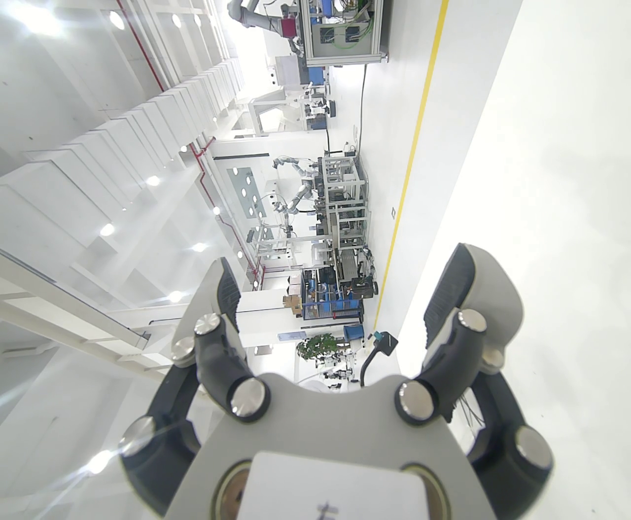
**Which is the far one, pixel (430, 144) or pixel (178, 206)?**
Pixel (178, 206).

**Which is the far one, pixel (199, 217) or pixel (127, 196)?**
Pixel (199, 217).

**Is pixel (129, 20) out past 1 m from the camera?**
Yes.

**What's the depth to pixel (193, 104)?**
4.15 m.

